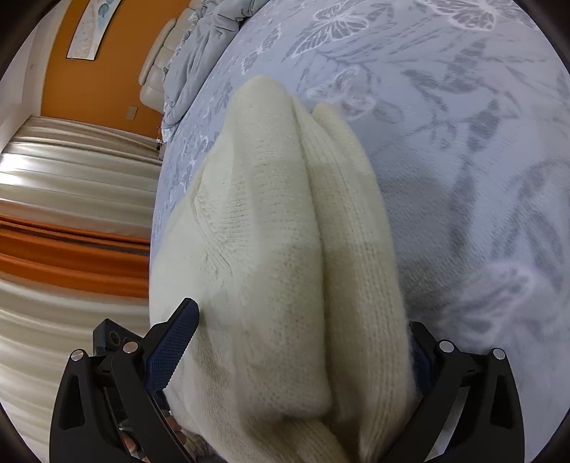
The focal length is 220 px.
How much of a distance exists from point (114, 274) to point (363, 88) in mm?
1621

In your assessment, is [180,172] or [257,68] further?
[180,172]

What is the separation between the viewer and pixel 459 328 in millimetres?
62

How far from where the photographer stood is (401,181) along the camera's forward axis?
0.306ft

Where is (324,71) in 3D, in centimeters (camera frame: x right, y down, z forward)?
(3.4, -14.5, 14.8)

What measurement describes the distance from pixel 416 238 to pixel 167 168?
906 mm

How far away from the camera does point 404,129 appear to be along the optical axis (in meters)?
0.093

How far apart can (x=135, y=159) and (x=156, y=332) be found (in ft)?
7.124

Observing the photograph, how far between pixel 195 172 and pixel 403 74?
394 mm

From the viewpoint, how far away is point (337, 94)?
0.133 metres

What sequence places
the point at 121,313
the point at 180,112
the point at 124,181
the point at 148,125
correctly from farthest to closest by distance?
the point at 148,125
the point at 124,181
the point at 121,313
the point at 180,112

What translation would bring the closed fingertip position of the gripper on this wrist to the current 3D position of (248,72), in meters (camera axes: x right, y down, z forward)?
(-0.066, -0.332, 0.173)

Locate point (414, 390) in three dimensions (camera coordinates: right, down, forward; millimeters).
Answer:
(51, 59, 61)

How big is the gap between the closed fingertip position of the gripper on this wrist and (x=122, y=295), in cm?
150.5

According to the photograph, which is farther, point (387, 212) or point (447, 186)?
point (387, 212)

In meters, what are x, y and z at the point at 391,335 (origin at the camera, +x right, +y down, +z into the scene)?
(0.035, 0.031, 0.062)

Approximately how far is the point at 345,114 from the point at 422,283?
11.3 centimetres

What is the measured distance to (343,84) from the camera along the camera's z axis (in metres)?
0.129

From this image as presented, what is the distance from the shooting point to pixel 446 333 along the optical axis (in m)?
0.066

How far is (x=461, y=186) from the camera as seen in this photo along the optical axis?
7.0 cm

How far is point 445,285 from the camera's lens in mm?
71

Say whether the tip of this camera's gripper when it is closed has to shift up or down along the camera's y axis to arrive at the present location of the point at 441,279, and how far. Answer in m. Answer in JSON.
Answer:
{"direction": "up", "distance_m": 0.021}

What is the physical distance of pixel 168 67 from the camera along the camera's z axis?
3.106 feet

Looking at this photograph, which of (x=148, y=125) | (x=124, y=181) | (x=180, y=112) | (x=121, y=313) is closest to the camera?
(x=180, y=112)

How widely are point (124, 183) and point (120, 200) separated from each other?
0.178 metres

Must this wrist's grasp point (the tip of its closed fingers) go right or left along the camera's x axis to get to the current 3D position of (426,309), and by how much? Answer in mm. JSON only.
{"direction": "right", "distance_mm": 58}
